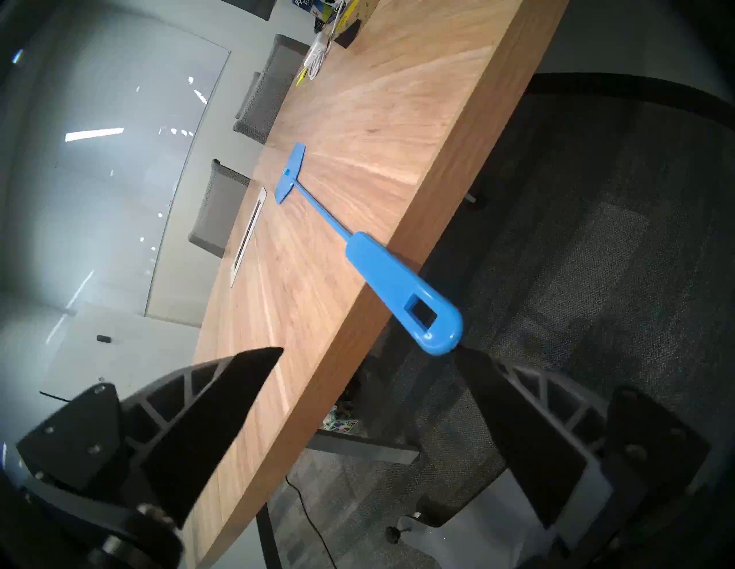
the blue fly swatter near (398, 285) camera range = 134 millimetres.
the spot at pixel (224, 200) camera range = 1272 millimetres.
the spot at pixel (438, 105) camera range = 161 millimetres.
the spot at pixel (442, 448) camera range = 891 millimetres.
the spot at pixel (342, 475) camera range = 1279 millimetres.
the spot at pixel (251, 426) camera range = 283 millimetres.
